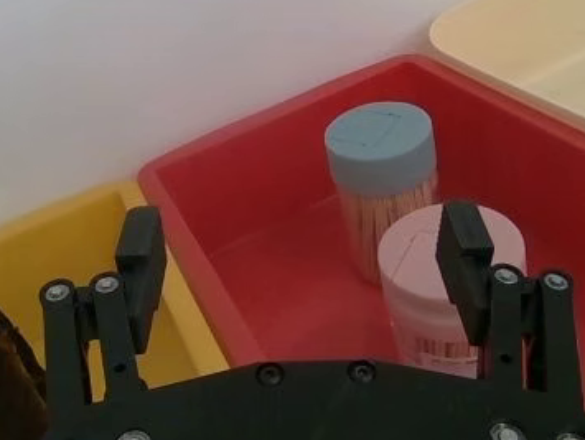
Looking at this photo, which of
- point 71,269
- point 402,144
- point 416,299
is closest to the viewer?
point 416,299

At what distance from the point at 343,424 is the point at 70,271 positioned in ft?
0.876

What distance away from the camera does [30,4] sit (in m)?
0.291

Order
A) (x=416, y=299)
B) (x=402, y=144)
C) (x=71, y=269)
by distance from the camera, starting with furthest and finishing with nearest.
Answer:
(x=71, y=269), (x=402, y=144), (x=416, y=299)

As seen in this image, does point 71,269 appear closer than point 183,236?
No

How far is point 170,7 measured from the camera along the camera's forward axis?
1.070 ft

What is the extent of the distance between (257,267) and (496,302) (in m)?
0.229

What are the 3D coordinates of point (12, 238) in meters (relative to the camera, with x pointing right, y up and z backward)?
(-0.141, -0.009, -0.325)

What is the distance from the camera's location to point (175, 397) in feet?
0.382

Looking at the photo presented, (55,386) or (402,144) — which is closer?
(55,386)

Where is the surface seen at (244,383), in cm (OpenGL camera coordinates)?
(-0.9, -2.9, -11.8)

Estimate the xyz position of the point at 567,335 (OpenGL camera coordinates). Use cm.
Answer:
(5.9, -2.4, -14.2)

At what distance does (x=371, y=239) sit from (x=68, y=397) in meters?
0.208

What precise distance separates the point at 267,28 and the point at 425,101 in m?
0.103

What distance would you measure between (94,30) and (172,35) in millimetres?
41

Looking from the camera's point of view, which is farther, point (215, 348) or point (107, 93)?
point (107, 93)

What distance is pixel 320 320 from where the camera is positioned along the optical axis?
33.0 cm

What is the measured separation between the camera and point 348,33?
15.32 inches

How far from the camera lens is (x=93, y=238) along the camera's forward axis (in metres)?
0.345

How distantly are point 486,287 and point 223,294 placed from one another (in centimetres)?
13.2

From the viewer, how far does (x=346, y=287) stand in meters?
0.345

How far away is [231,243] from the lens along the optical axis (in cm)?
38.6

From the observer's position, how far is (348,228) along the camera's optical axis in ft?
1.085
